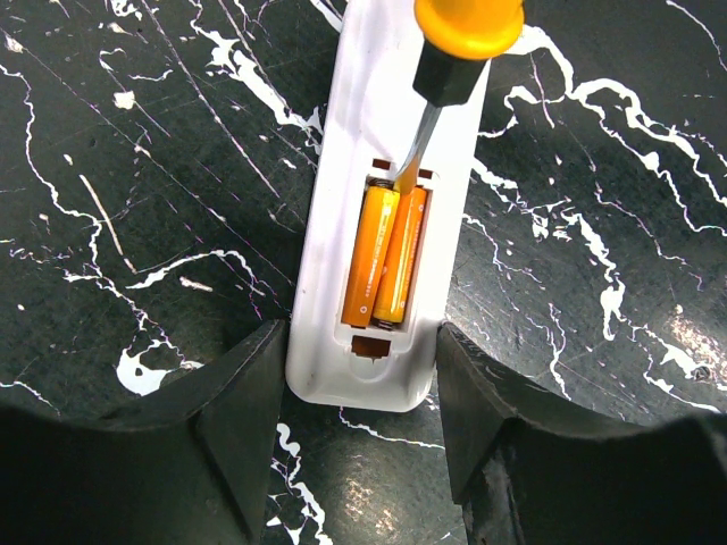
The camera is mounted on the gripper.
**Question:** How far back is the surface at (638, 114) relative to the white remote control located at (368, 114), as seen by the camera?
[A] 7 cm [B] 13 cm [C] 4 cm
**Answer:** C

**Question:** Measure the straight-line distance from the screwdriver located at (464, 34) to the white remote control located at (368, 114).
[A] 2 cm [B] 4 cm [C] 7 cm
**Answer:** C

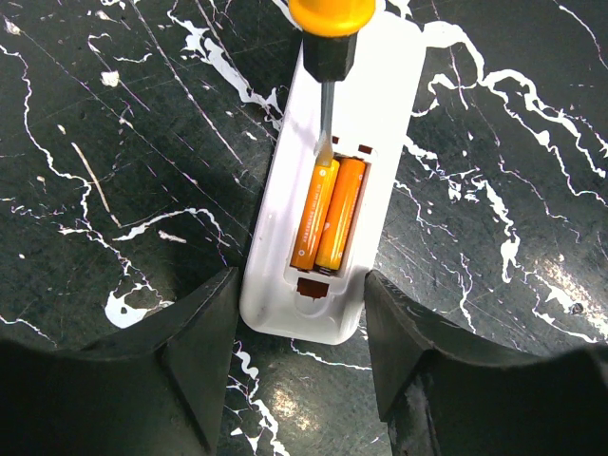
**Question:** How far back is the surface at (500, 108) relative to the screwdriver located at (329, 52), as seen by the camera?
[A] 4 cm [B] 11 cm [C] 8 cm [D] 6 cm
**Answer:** C

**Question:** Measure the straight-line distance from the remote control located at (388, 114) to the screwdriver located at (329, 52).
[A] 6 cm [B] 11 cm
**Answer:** A

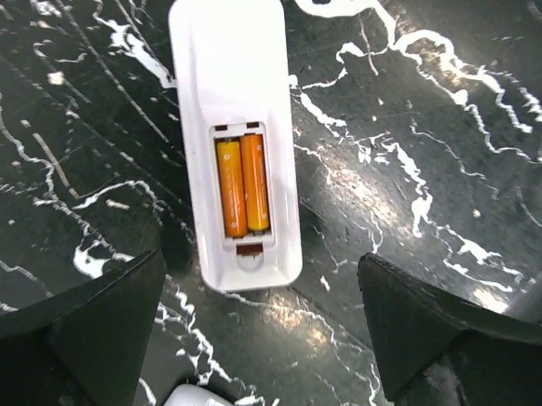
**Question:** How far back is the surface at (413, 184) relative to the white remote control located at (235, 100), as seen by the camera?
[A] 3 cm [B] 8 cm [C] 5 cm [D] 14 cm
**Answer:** A

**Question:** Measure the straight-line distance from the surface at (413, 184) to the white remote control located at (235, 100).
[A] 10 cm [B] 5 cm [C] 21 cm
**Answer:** A

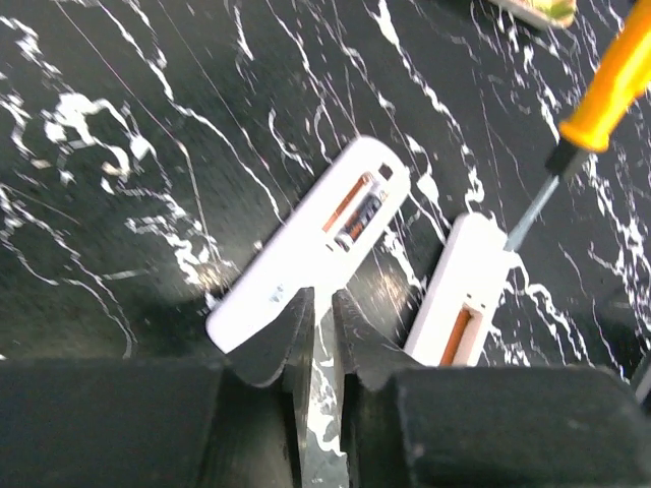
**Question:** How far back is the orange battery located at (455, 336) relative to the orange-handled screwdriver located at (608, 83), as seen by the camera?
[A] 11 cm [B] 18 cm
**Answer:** A

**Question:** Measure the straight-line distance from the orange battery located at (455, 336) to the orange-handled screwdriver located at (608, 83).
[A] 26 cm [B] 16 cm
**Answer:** B

